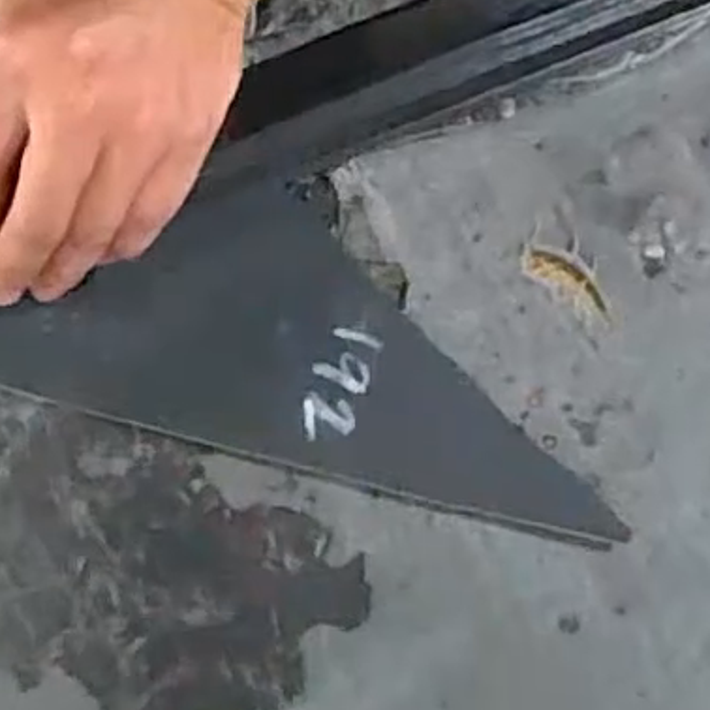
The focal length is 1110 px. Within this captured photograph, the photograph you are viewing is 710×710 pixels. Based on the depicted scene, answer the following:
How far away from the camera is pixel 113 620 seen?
0.387 meters

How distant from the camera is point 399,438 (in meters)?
0.413

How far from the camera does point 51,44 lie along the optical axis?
13.20 inches

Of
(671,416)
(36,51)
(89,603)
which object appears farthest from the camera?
(671,416)

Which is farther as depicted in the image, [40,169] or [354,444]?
[354,444]

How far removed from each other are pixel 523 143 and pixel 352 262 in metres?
0.086

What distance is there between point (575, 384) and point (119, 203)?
0.602 ft

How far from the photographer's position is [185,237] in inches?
16.51

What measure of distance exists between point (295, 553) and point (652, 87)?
0.237 meters

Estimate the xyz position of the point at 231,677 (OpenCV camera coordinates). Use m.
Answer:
(-0.044, 0.115, 0.387)

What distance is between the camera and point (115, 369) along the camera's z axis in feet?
1.336

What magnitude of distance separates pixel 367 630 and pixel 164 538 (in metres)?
0.080

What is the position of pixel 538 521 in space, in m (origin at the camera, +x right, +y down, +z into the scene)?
(0.067, 0.061, 0.412)

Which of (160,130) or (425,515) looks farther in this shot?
(425,515)

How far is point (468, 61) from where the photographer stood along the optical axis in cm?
41.6

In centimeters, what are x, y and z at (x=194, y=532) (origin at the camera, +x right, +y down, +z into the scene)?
(-5.9, 6.5, 39.8)

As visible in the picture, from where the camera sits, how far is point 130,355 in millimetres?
409

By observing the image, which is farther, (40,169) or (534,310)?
(534,310)

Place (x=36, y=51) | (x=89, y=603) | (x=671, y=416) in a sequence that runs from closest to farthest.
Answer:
(x=36, y=51) < (x=89, y=603) < (x=671, y=416)

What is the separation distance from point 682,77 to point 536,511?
0.189 metres

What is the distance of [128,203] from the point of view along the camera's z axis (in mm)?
368

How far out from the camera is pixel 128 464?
0.401 meters

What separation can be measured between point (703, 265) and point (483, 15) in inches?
5.18
